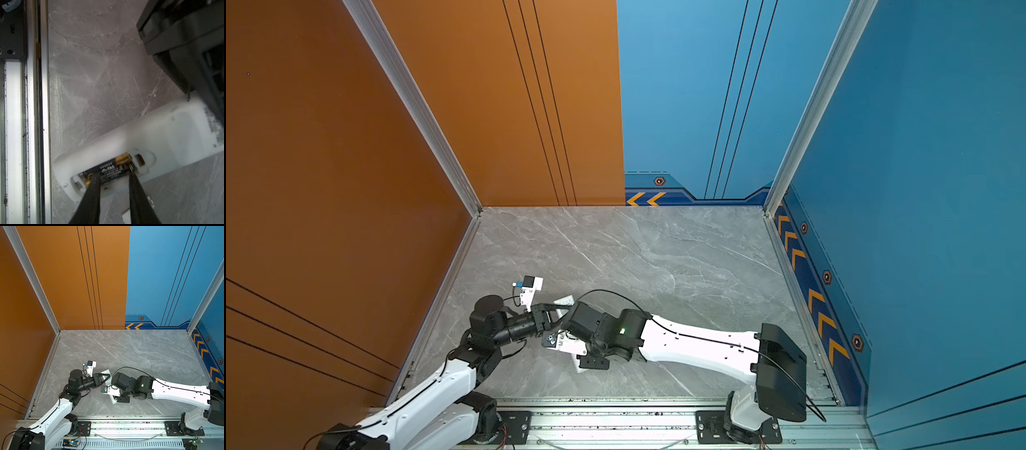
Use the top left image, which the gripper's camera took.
1. Quick one: depth of the battery near 109,170? A rough figure will do.
About 0.10 metres
